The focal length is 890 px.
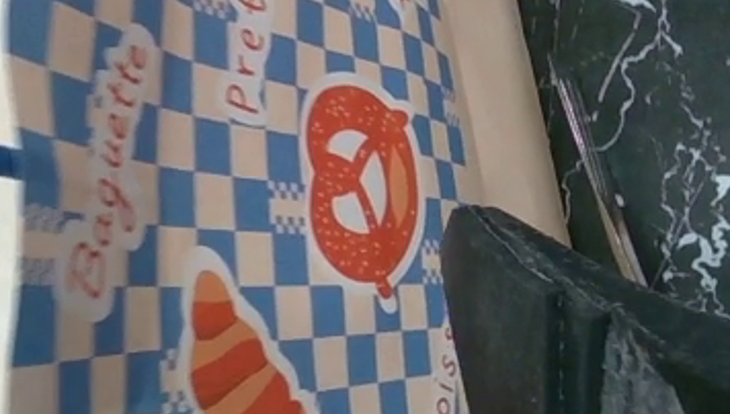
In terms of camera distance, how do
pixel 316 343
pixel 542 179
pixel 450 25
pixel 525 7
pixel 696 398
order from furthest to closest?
pixel 525 7
pixel 542 179
pixel 450 25
pixel 316 343
pixel 696 398

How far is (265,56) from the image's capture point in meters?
0.202

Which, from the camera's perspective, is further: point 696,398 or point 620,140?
point 620,140

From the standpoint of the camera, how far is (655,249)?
34.9cm

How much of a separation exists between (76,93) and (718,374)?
0.108m

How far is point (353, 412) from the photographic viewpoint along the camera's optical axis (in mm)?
209

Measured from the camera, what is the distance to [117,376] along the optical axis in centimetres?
15.2

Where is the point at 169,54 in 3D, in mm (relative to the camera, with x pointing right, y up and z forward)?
(-40, 31, 175)

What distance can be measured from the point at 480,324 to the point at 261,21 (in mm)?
99

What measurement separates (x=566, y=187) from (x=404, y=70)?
0.446ft

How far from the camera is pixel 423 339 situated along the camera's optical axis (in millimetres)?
238

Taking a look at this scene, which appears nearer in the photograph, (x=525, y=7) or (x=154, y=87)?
(x=154, y=87)

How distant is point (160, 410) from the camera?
16.2 centimetres

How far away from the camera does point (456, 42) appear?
296 millimetres

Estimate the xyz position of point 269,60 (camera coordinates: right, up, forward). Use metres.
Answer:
(-0.022, 0.034, 0.204)

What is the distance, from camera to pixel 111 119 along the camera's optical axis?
15.6 centimetres

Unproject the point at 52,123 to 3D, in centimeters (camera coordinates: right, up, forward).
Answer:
(-5.2, 1.4, 14.1)

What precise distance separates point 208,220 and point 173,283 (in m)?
0.017

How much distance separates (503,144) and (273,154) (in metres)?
0.137

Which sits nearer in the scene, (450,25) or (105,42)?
(105,42)

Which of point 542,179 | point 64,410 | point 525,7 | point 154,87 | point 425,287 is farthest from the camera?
point 525,7

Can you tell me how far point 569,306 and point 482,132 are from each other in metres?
0.205

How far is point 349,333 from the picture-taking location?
0.214m
